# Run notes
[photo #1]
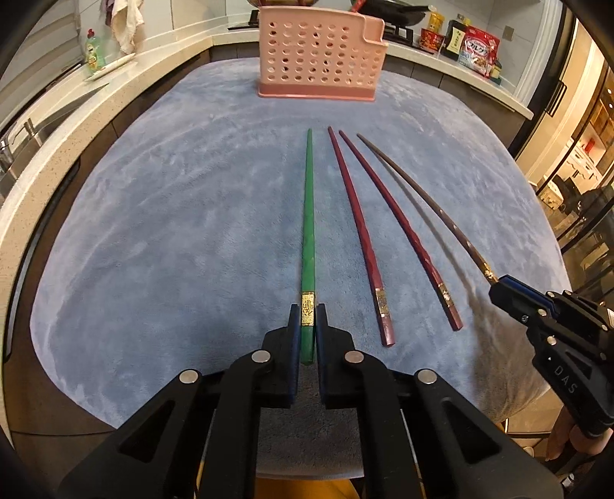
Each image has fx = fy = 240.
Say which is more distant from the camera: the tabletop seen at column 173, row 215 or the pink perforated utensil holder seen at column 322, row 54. The pink perforated utensil holder
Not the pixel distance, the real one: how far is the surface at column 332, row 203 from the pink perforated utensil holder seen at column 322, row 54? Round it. 23 centimeters
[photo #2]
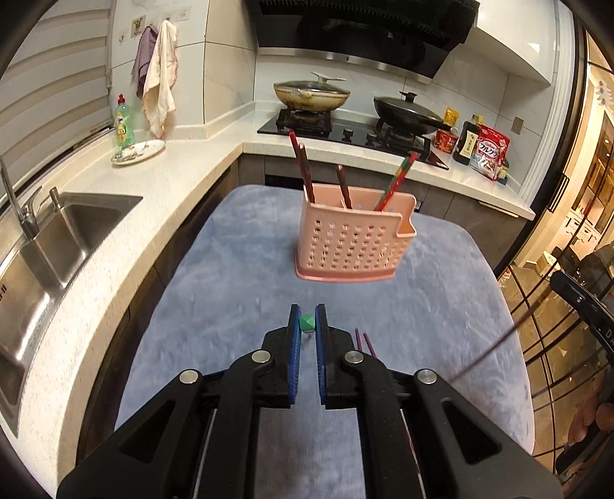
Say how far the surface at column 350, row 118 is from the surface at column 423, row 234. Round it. 87 centimeters
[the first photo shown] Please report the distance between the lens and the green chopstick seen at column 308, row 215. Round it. 18 centimeters
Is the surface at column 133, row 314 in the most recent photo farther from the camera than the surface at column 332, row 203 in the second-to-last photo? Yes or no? Yes
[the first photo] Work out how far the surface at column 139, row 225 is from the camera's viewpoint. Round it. 16 centimeters
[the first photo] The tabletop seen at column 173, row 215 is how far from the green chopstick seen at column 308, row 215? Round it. 11 centimeters
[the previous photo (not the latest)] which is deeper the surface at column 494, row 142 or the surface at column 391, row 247 The surface at column 494, row 142
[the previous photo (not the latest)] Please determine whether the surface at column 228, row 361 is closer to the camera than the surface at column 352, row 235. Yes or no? Yes
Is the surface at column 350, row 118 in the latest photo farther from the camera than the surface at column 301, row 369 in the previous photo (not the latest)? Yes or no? Yes
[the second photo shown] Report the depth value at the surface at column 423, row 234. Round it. 54 centimeters
